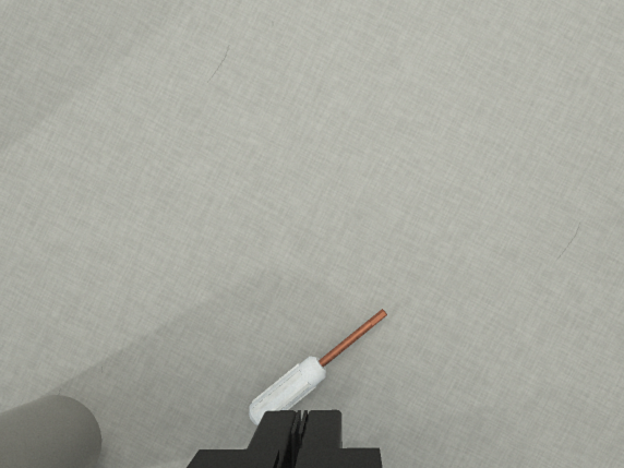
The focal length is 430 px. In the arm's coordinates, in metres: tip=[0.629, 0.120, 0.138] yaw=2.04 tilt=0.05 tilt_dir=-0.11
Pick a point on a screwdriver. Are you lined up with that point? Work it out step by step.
Screwdriver: at (303, 376)
Going straight down, the gripper lands at: (323, 357)
Offset right in the image ≈ -0.011 m
Offset up in the image ≈ -0.008 m
Image right, in the arm's axes = (cos(yaw), sin(yaw)) = (cos(2.04), sin(2.04)) = (-0.452, 0.892)
Image up, in the arm's axes = (-sin(yaw), cos(yaw)) = (-0.892, -0.452)
Move = offset right × image right + offset up × image up = -0.011 × (-0.452, 0.892) + (-0.008) × (-0.892, -0.452) = (0.012, -0.006) m
New position = tip + move = (0.629, 0.120) + (0.012, -0.006) = (0.641, 0.114) m
Distance to move = √(0.012² + (-0.006)²) = 0.013 m
Lined up (within 0.02 m)? 0.013 < 0.02, so yes
